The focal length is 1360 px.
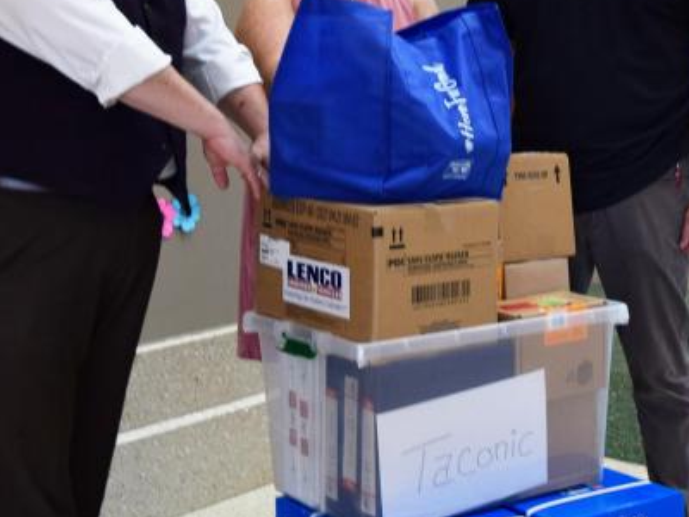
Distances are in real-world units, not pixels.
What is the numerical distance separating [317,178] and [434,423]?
42cm

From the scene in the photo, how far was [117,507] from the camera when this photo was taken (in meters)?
3.41

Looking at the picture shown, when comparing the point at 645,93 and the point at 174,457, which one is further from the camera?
the point at 174,457

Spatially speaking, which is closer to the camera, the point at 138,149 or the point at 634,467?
the point at 138,149

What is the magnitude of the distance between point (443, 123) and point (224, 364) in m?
1.79

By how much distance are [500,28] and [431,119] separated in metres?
0.26

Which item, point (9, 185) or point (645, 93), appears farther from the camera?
point (645, 93)

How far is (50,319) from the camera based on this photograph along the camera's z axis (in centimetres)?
219

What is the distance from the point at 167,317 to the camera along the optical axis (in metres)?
3.60

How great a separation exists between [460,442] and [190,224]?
1645 mm

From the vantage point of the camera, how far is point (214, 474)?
3.66 m

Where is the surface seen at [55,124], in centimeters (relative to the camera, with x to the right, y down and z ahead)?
(-43, -20, 211)

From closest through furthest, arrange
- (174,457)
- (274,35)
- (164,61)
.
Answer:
(164,61) → (274,35) → (174,457)

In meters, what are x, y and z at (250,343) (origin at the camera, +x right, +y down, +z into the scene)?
(-0.18, 0.16, 2.65)

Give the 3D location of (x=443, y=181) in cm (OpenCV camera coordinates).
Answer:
(15, -12, 207)

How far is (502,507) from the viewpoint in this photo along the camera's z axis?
2.23m

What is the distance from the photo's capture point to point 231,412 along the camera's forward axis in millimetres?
3696

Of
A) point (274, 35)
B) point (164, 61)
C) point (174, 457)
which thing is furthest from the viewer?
point (174, 457)

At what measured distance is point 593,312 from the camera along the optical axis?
7.31 ft

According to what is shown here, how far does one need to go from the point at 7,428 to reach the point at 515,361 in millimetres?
804

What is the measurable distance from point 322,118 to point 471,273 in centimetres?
33

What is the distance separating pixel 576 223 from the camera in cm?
276

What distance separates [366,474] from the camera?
6.97 ft
